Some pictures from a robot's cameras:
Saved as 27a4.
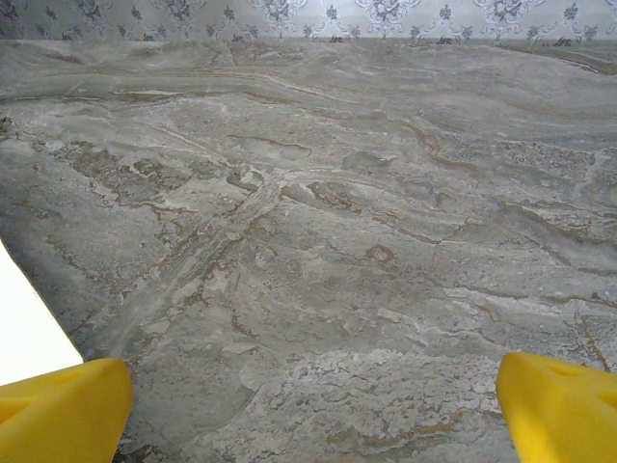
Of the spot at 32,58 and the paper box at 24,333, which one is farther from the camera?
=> the spot at 32,58
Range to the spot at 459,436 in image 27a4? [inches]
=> about 5.6 in
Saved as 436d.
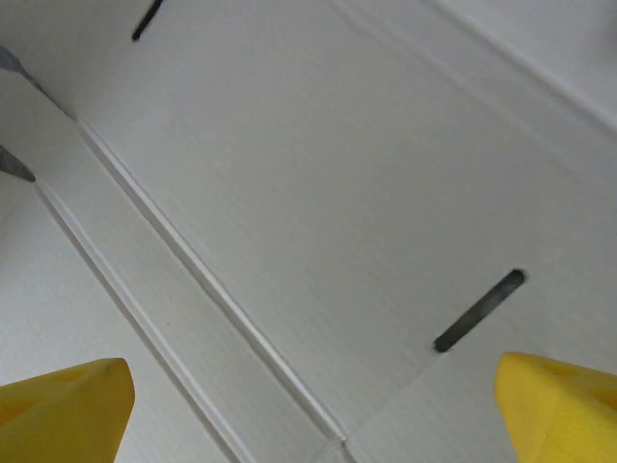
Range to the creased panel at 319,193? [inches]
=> about 6.1 in
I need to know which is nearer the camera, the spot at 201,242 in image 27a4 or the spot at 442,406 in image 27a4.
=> the spot at 442,406 in image 27a4
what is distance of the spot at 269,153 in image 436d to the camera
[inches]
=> about 6.4 in
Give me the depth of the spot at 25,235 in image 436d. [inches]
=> about 7.7 in
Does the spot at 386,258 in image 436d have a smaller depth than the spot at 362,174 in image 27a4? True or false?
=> true
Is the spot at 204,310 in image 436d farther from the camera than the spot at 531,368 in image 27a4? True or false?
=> true
